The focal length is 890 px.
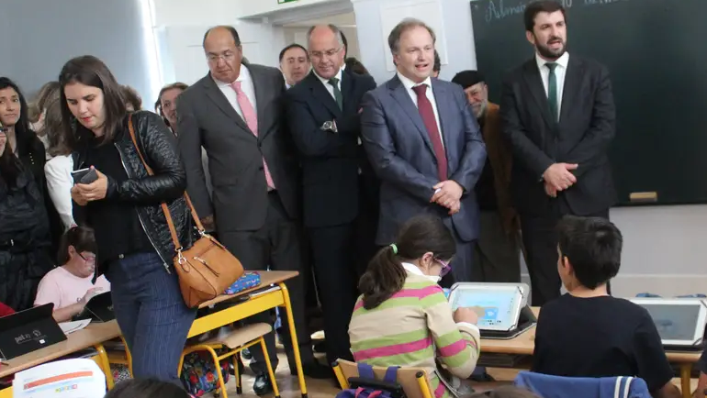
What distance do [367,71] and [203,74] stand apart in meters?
1.75

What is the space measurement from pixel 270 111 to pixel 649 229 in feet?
7.20

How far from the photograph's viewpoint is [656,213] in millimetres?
4852

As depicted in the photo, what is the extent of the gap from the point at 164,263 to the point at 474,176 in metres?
1.64

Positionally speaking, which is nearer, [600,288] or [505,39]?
[600,288]

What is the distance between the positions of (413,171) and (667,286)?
178cm

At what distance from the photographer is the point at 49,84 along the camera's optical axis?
5.31 m

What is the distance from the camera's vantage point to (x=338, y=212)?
4492mm

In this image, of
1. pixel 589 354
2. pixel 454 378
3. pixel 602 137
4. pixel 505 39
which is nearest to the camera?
pixel 589 354

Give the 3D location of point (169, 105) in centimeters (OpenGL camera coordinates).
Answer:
(-112, 56, -549)

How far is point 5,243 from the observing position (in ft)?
14.1

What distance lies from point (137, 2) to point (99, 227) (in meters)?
3.97

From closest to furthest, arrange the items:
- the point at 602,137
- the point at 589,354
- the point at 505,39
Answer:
1. the point at 589,354
2. the point at 602,137
3. the point at 505,39

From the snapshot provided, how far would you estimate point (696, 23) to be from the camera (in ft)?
14.8

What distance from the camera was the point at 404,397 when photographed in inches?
97.7

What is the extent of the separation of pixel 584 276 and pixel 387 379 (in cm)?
62

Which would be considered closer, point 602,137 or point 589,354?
point 589,354

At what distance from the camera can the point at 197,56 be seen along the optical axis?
6.81 metres

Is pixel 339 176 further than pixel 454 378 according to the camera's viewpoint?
Yes

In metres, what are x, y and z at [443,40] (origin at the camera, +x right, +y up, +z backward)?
(0.55, 0.96, -5.40)

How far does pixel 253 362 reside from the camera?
4674 millimetres

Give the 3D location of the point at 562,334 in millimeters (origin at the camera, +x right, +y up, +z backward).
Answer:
(564, -366, -2357)

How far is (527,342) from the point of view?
2.77 metres
